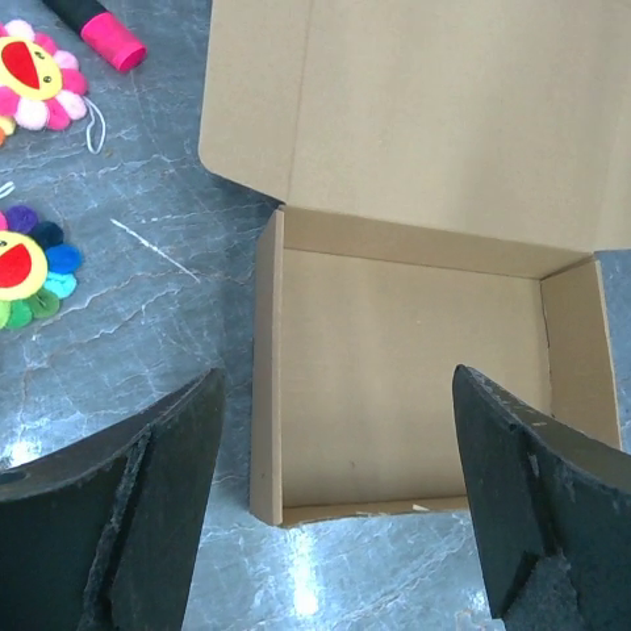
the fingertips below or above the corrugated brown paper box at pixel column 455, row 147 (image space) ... below
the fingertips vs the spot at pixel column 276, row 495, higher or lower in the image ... higher
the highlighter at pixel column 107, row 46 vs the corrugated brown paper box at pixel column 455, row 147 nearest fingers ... the corrugated brown paper box
